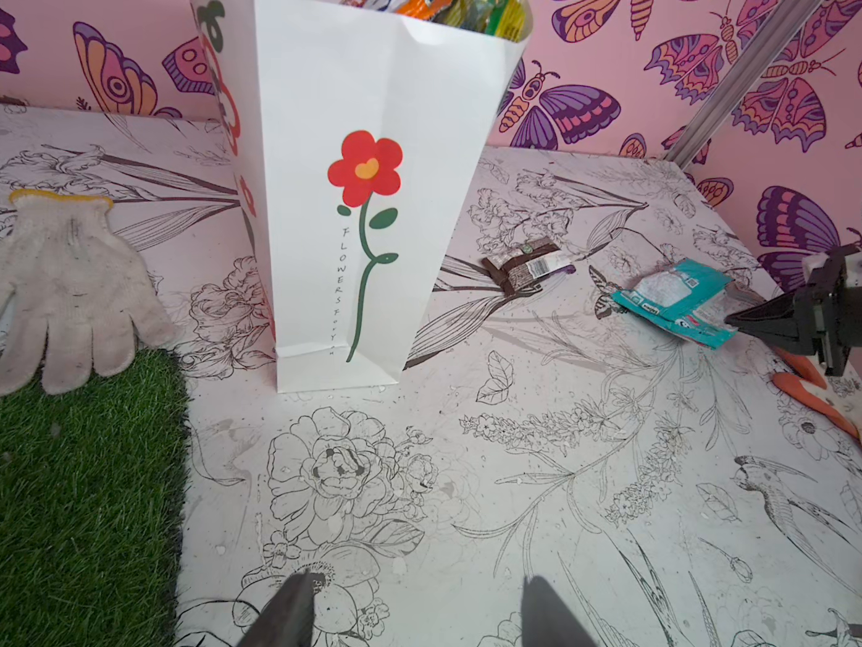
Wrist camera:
**distance left right from fingers to the tall white paper bag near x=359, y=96 (inches)? Digits only. Positive means right.**
-0.9

**How far apart are the fingertips and the cream glove near x=75, y=274 (inches)? Digits only.**
16.4

**Distance from the jaw tips to the tall white paper bag along the approach axis (inches)? Digits only.**
6.1

